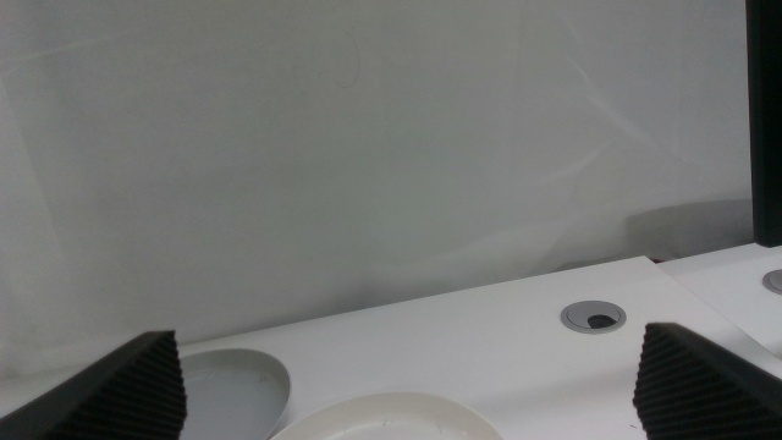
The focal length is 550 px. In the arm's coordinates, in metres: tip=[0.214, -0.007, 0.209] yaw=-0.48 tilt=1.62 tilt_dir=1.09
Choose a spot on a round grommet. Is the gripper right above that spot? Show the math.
Round grommet: at (594, 318)
Spot straight below the gripper: below the picture
Gap right in the picture ≈ 0.154 m
Gap up in the picture ≈ 0.367 m
Picture right, in the arm's axes = (cos(yaw), sin(yaw)) = (cos(-0.48), sin(-0.48)) = (0.887, -0.462)
Picture up, in the arm's axes = (-sin(yaw), cos(yaw)) = (0.462, 0.887)
Move = gap right × picture right + gap up × picture up = 0.154 × (0.887, -0.462) + 0.367 × (0.462, 0.887) = (0.306, 0.254) m
New position = tip + move = (0.214, -0.007) + (0.306, 0.254) = (0.520, 0.247) m
Length of the move = √(0.306² + 0.254²) = 0.398 m
Lined up (within 0.02 m)? 0.398 ≥ 0.02, so no
